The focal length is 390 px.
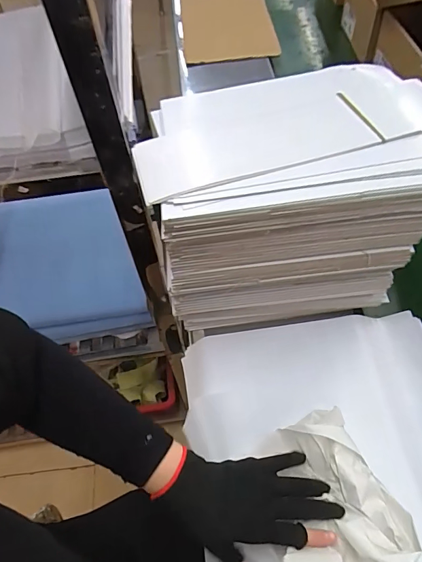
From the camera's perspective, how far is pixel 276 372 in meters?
0.520

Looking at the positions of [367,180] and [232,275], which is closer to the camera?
[367,180]

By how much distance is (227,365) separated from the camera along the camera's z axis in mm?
535

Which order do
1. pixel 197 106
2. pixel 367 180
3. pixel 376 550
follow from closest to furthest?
1. pixel 376 550
2. pixel 367 180
3. pixel 197 106

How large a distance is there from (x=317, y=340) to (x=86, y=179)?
0.369 metres

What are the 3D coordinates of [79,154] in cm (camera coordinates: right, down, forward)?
(-16.2, -15.2, 51.6)

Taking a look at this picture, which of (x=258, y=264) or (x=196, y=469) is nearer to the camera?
(x=196, y=469)

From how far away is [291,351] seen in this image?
53.9 cm

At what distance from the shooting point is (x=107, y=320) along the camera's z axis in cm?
79.0

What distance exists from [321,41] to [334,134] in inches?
32.54

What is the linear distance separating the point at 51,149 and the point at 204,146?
187mm

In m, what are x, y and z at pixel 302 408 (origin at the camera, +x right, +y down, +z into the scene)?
(0.121, 0.170, 0.487)

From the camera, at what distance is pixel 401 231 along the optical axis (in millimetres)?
453

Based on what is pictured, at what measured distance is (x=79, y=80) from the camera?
408mm

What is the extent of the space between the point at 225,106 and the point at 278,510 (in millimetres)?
482

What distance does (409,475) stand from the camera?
0.459 m

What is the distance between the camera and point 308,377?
0.513 metres

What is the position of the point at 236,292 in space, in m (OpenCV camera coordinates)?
(0.034, 0.018, 0.517)

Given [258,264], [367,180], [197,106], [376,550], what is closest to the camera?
[376,550]

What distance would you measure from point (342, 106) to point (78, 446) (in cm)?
49.3

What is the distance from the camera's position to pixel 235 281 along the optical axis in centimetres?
49.5

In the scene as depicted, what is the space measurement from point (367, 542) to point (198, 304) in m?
0.340

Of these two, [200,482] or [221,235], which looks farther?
[221,235]
